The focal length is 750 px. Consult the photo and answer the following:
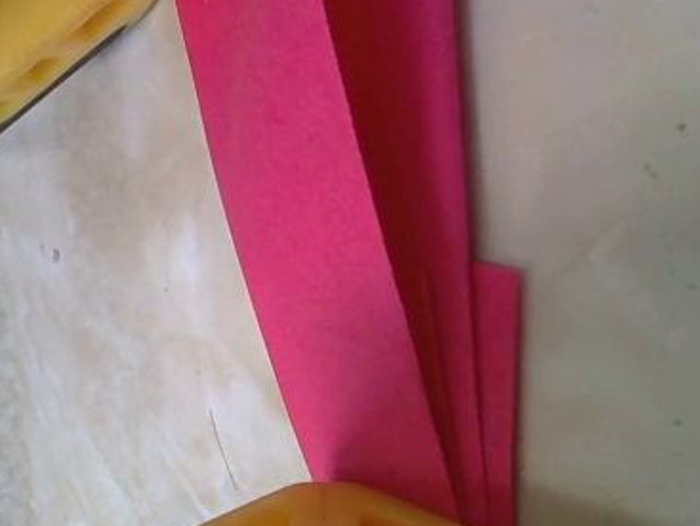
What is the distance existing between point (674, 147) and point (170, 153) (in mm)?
82

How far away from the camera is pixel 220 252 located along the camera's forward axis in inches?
4.41

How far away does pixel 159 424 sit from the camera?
14.1 centimetres

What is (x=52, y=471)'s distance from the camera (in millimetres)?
206

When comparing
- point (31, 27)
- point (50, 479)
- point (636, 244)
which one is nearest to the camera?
point (636, 244)

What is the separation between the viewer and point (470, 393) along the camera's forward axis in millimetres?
74

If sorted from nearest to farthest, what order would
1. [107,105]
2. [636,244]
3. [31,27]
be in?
[636,244] < [31,27] < [107,105]

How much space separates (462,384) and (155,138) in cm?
7.2

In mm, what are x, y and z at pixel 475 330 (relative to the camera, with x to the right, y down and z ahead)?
(12, 6, 73)

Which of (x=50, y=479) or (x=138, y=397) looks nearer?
(x=138, y=397)

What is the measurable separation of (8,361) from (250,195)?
0.544ft

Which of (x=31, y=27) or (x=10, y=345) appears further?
(x=10, y=345)

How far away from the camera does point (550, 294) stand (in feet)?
0.221

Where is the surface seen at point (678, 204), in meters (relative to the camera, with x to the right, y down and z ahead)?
(0.025, -0.004, 0.057)

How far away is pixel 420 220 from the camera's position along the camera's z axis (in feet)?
0.244

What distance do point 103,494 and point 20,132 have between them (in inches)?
3.50

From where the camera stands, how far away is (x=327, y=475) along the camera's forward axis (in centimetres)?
9.3

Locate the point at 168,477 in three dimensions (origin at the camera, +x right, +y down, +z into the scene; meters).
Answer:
(-0.034, 0.040, 0.141)

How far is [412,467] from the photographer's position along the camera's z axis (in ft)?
0.264

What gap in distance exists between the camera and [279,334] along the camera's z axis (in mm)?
94

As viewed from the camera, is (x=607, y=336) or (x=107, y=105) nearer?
(x=607, y=336)
